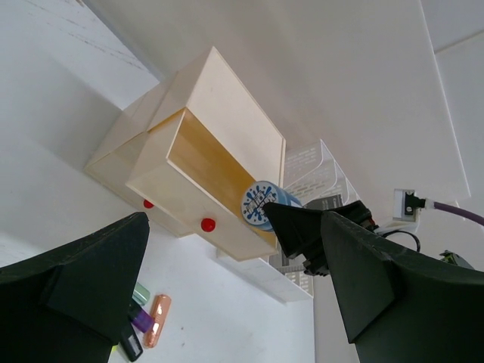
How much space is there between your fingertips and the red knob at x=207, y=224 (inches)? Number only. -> 9.4
